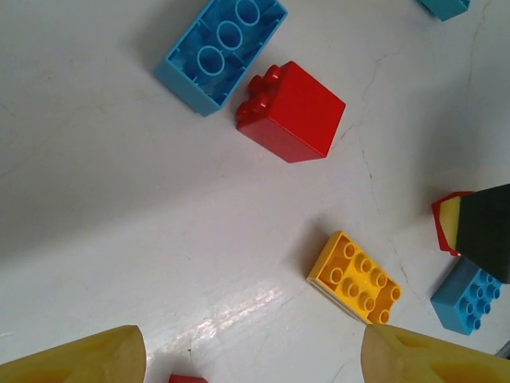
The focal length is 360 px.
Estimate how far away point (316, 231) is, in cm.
21.7
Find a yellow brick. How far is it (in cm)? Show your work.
Position in the image: (345, 274)
Edges: (338, 304), (373, 261)
Size in pixels = sqrt((373 - 338)^2 + (304 - 261)^2) = 55 px
Actual size: about 3.2 cm
Distance = focal length * actual size / size in pixels = 360 * 3.2 / 55 = 20.9 cm
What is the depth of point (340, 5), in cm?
22.3
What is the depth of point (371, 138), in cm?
23.8
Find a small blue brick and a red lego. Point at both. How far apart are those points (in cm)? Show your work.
Small blue brick: pixel (210, 59), depth: about 16.2 cm
Red lego: pixel (292, 116), depth: about 16.9 cm
Gap in the image plane: about 4.5 cm
Depth gap = 16.9 - 16.2 = 0.7 cm
Distance = sqrt(gap in the image plane^2 + depth gap^2) = sqrt(4.5^2 + 0.7^2) = 4.6 cm
